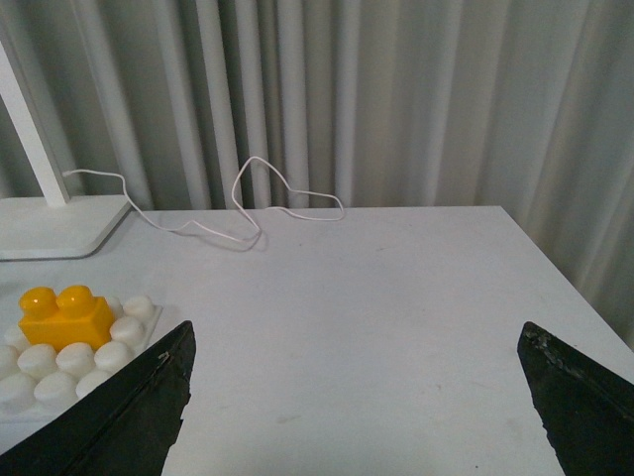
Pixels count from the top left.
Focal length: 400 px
### Along the gripper's pointing direction, how far is the fingertip plane from the yellow block at x=64, y=314?
17.3 cm

### How far to the side of the end effector does the yellow block at x=64, y=314 lie?
21.7 cm left

